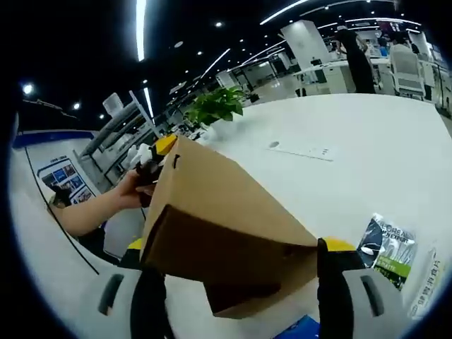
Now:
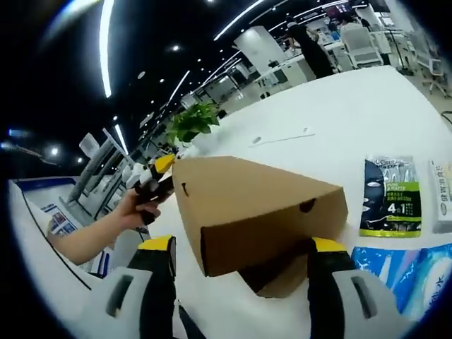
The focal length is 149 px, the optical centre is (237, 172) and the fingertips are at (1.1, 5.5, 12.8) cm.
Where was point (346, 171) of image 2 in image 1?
[346, 222]
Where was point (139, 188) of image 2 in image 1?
[140, 168]
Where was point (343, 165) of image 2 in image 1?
[346, 214]
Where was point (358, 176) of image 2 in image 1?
[356, 234]
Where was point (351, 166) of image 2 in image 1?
[353, 218]
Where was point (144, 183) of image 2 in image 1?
[144, 165]
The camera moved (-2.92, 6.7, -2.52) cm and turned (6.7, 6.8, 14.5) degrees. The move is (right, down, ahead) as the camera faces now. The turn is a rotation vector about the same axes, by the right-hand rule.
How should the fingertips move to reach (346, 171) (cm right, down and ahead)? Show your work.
Same point in image 1: (346, 222)
Lens distortion: too large to triangulate
Depth by eye ≈ 24.1 cm
Right of the camera ≈ 21.8 cm
Down from the camera ≈ -0.3 cm
Offset = (right, down, depth) − fingertips = (21.8, -0.3, 24.1) − (1.1, 5.5, 12.8) = (20.7, -5.8, 11.3) cm
Would closing now pinch that exact spot? no
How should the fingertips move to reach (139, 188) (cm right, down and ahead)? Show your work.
Same point in image 1: (140, 168)
Lens distortion: too large to triangulate
Depth by eye ≈ 27.0 cm
Right of the camera ≈ -21.4 cm
Down from the camera ≈ 3.3 cm
Offset = (right, down, depth) − fingertips = (-21.4, 3.3, 27.0) − (1.1, 5.5, 12.8) = (-22.5, -2.2, 14.2) cm
Would closing now pinch that exact spot? no
